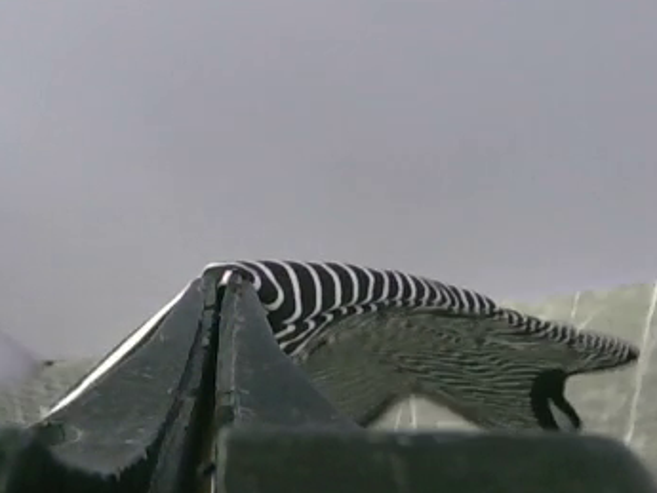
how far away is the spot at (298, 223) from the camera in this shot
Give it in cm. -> 72.5 centimeters
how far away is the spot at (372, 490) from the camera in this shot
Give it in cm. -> 3.3 centimeters
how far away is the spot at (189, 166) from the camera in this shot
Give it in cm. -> 68.4 centimeters
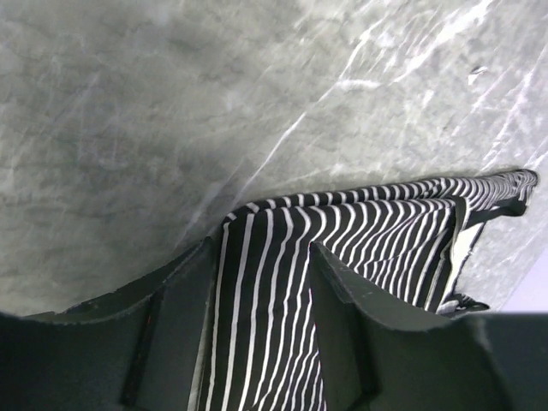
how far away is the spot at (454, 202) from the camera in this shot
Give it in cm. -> 24.4 centimeters
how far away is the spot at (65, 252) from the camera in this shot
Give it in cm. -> 11.7 centimeters
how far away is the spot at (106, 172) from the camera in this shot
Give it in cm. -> 11.2 centimeters
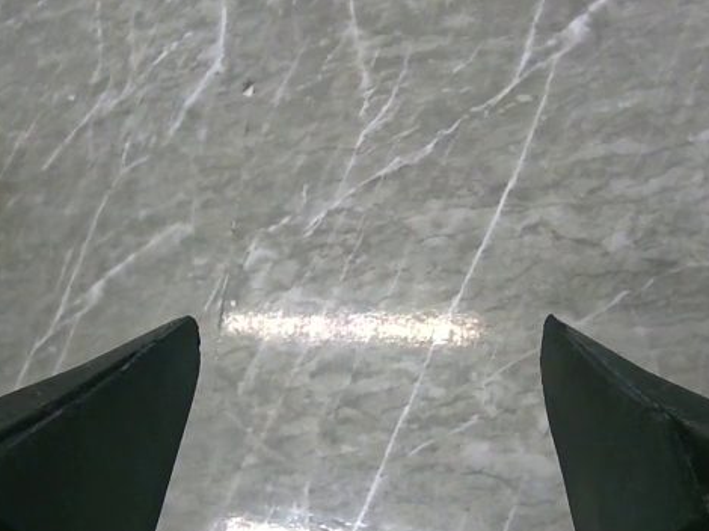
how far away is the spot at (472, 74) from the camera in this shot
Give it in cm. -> 37.8 centimeters
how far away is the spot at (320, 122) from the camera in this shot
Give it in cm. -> 41.3 centimeters
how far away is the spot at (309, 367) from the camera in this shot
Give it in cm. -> 37.3 centimeters
